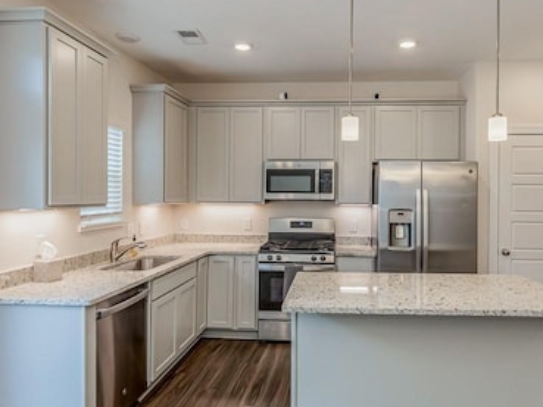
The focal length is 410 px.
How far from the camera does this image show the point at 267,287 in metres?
4.25

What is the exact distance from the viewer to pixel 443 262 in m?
3.73

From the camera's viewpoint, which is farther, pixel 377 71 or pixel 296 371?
pixel 377 71

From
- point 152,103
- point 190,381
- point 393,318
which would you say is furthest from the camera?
point 152,103

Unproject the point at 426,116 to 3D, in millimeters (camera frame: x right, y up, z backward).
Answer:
(1712, 955, -4272)

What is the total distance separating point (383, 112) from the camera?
4358 millimetres

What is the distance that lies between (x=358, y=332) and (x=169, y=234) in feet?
10.4

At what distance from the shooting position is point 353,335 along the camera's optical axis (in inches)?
91.9

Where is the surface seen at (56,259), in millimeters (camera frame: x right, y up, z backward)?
(-1418, -374, -2920)

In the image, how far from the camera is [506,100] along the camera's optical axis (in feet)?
12.3

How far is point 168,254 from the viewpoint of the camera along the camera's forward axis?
4032 mm

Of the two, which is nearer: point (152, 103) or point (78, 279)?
point (78, 279)

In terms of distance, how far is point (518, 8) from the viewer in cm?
268

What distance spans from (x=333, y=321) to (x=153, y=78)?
3548mm

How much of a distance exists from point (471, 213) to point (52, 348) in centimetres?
344

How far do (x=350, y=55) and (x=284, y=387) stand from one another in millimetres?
2890

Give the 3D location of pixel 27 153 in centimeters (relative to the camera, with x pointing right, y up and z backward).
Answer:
(-140, 29, -256)

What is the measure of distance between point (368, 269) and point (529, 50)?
2.55m

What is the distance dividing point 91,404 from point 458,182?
335cm

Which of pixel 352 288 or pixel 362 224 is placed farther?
pixel 362 224

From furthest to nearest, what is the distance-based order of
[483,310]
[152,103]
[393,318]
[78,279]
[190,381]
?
[152,103] > [190,381] > [78,279] > [393,318] > [483,310]

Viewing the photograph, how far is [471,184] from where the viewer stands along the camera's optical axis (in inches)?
145

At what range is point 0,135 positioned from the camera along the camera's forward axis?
257 cm
